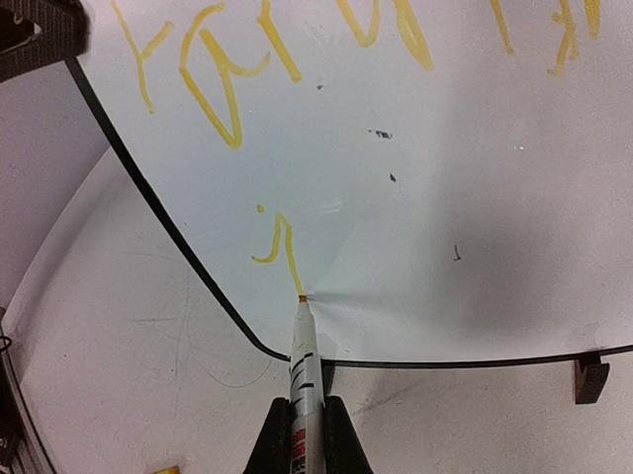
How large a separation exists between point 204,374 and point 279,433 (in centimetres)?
17.7

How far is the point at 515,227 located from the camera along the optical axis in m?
0.096

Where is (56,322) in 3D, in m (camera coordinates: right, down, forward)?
(-0.308, 0.102, 0.328)

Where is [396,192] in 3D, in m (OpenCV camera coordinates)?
(0.026, -0.014, 0.099)

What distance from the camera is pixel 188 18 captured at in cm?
7.4

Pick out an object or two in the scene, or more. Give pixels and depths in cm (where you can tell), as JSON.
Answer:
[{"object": "white marker", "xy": [303, 357], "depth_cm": 11.2}, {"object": "yellow marker cap", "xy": [167, 471]}]

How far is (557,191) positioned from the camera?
8.3cm

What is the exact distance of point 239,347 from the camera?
0.228 meters

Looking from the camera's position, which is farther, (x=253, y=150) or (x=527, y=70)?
(x=253, y=150)

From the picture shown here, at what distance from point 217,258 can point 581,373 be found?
196 mm

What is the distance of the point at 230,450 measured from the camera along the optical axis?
0.625 feet

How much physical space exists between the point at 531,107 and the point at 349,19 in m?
0.050

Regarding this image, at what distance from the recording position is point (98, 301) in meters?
0.313

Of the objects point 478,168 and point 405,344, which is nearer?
point 478,168

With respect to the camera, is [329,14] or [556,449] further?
[556,449]

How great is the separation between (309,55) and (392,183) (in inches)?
1.70

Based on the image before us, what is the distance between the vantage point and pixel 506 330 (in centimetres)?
13.4

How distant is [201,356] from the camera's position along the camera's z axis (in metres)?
0.235
